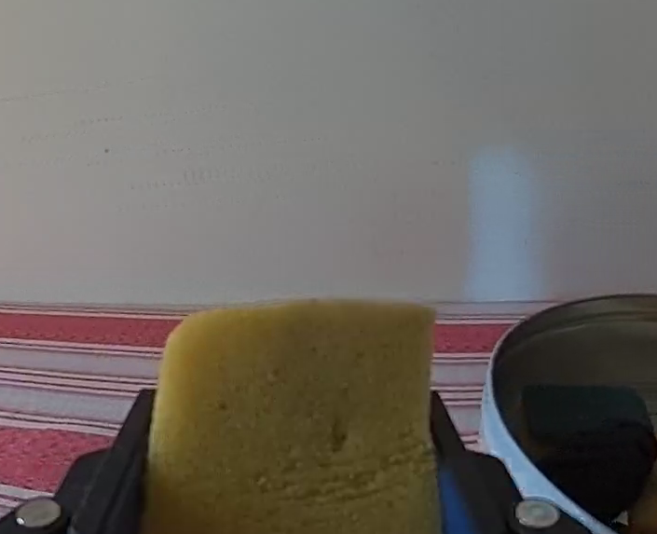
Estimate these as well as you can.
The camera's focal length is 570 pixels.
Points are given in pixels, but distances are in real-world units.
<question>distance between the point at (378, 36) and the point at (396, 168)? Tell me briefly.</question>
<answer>That's roughly 0.103m.</answer>
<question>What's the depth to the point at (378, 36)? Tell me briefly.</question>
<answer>I'd say 0.409m.</answer>
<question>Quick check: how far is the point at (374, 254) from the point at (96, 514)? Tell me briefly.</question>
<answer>Looks like 0.398m.</answer>
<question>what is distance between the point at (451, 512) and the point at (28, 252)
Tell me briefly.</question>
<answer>About 0.459m.</answer>
